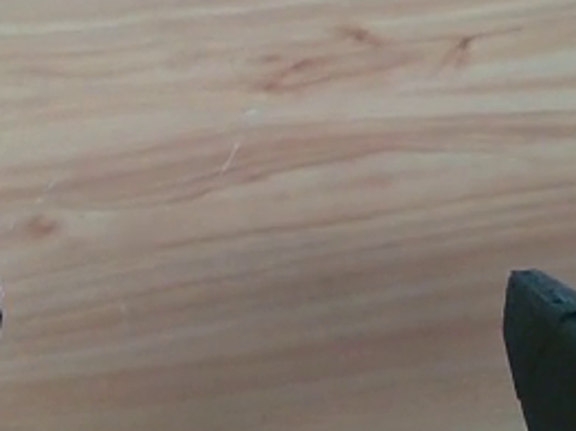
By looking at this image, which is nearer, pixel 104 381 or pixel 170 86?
pixel 104 381

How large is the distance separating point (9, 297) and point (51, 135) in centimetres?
6.6

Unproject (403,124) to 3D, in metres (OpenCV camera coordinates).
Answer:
(0.040, -0.032, 0.303)

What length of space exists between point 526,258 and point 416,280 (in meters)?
0.04

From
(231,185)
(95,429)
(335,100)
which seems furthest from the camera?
(335,100)

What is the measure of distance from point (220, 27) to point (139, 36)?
32mm

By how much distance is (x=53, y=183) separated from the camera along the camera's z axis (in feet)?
0.93

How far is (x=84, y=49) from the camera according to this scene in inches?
12.67

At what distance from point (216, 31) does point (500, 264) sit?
14.2cm

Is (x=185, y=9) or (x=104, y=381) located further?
(x=185, y=9)

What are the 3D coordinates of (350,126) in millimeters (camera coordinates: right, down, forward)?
(22, -32, 301)

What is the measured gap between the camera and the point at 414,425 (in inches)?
9.26

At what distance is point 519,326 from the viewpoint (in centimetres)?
14.6

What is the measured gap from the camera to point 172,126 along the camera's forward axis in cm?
29.9

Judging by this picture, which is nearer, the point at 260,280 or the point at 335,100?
the point at 260,280

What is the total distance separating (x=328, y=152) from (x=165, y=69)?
7.2 cm

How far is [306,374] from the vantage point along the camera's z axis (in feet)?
0.80

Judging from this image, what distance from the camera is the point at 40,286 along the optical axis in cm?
25.9

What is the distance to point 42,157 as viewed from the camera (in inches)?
11.38

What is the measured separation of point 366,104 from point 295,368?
108mm

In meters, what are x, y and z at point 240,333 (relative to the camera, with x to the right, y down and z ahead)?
(-0.014, 0.034, 0.251)

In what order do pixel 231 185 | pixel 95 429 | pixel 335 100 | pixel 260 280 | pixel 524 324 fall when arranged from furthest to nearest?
pixel 335 100 → pixel 231 185 → pixel 260 280 → pixel 95 429 → pixel 524 324

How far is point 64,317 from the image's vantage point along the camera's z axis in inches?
9.94
